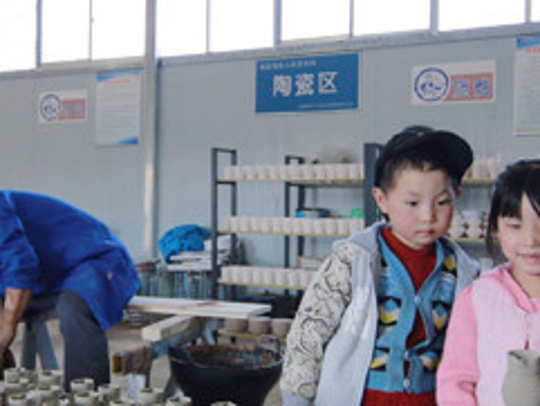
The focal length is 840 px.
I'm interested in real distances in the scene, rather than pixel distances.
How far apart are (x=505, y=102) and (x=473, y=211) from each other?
2.56 feet

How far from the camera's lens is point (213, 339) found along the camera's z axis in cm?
433

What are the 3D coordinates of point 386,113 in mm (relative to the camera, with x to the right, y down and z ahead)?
(842, -652, 6436)

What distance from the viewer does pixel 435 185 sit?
1.80 meters

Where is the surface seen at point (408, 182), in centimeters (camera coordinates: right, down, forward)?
(29, -4, 181)

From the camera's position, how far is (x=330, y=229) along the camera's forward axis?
562 centimetres

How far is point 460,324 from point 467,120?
4.62 m

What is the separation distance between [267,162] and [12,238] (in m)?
4.15

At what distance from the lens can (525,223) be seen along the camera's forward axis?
1.65 metres

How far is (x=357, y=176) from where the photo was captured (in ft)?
18.7

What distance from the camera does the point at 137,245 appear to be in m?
7.42

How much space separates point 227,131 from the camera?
7021 millimetres

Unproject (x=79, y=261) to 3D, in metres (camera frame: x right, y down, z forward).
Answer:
(-0.74, 0.23, 3.17)

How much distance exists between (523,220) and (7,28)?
7557 mm

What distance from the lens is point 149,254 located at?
23.9 feet

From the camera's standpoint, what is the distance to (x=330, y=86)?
665 cm
